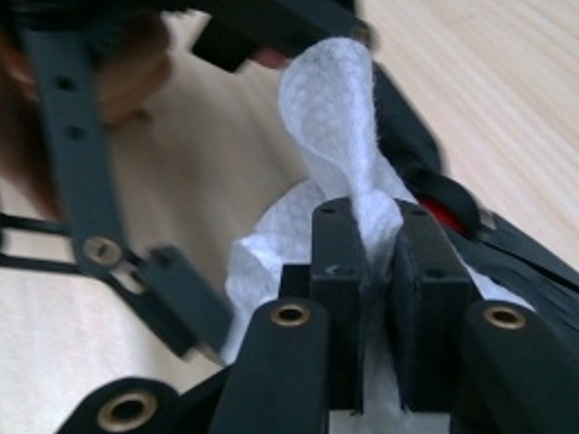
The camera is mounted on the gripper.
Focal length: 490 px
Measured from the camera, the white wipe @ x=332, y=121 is 0.099 meters away.
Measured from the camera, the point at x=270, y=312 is 0.068 meters away.
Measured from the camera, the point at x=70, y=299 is 0.157 meters away.
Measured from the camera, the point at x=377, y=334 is 0.085 meters away.
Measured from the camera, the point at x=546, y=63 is 0.209 meters away.
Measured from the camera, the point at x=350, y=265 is 0.073 meters away.
